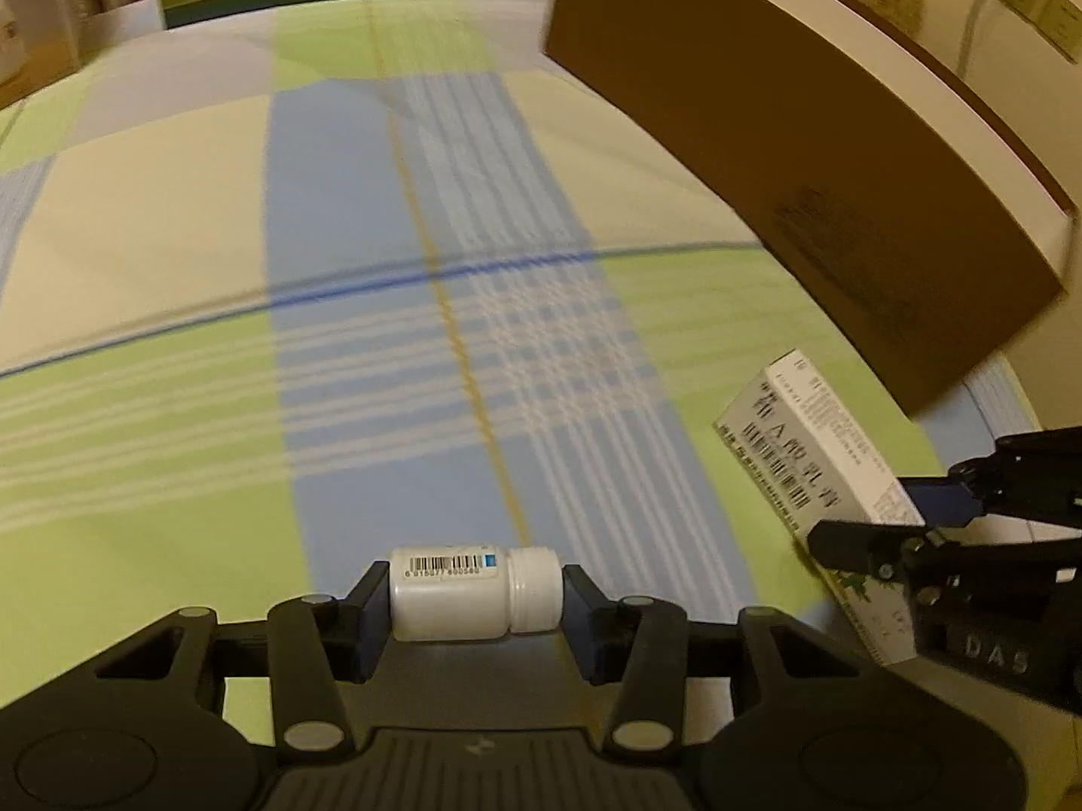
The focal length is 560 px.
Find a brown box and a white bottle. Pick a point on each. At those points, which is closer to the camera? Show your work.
Brown box: pixel (864, 164), depth ≈ 18.5 cm
White bottle: pixel (471, 589), depth ≈ 13.4 cm
Depths: 13.4 < 18.5
Answer: white bottle
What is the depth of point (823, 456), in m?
0.166
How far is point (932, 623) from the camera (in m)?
0.112
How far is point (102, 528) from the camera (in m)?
0.162
